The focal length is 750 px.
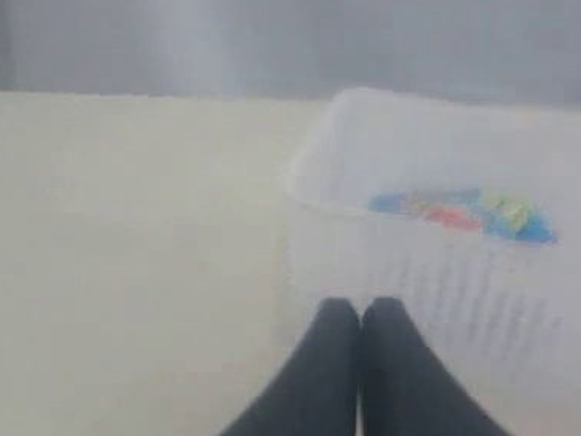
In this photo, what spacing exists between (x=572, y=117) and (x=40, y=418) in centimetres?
54.9

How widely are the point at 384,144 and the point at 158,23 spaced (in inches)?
14.86

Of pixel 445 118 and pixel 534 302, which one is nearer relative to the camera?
pixel 534 302

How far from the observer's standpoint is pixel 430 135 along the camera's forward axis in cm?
49.0

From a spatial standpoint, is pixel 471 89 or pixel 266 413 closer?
pixel 266 413

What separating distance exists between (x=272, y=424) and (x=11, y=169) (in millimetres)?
524

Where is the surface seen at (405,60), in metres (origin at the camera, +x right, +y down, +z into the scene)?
(0.129, -0.176, 0.826)

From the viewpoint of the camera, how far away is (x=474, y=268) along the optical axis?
360mm

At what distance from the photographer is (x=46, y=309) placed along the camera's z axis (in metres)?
0.437

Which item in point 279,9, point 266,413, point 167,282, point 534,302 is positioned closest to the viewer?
point 266,413

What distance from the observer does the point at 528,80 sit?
0.852m

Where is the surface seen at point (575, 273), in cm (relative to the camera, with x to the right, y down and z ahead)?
(13.3, 2.6, 34.3)

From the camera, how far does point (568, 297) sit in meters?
0.353

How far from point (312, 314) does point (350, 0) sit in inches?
18.48

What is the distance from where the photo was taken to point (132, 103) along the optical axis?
0.668m

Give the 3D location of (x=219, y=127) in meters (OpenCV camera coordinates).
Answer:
(-0.060, -0.076, 0.639)

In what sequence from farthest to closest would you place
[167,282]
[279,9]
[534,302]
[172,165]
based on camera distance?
1. [279,9]
2. [172,165]
3. [167,282]
4. [534,302]

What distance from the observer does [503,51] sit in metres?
0.828

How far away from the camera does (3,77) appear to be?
0.813m

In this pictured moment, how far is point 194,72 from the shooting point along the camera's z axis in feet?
2.687

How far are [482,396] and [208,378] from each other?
14.2 centimetres

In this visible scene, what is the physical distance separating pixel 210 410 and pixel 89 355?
2.88 inches
